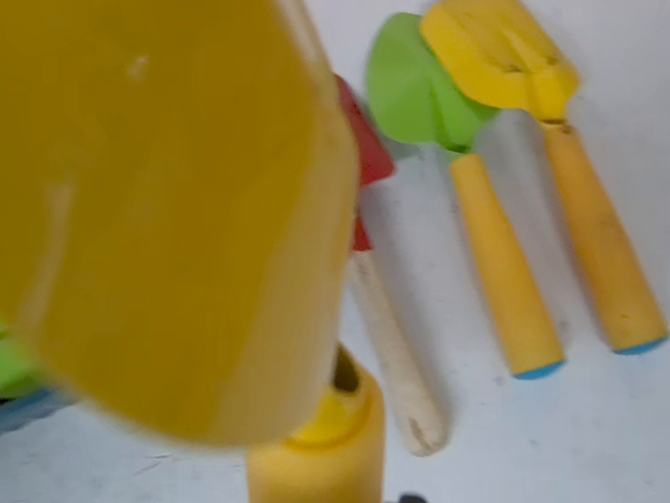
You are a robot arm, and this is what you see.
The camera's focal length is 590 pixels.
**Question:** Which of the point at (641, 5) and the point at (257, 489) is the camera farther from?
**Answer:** The point at (641, 5)

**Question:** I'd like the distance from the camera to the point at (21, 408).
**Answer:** 0.27 m

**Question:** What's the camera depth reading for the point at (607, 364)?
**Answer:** 0.29 m

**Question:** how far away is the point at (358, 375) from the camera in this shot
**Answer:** 0.08 m

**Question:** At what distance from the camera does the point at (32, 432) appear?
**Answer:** 0.31 m

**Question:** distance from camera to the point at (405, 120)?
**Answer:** 0.33 m

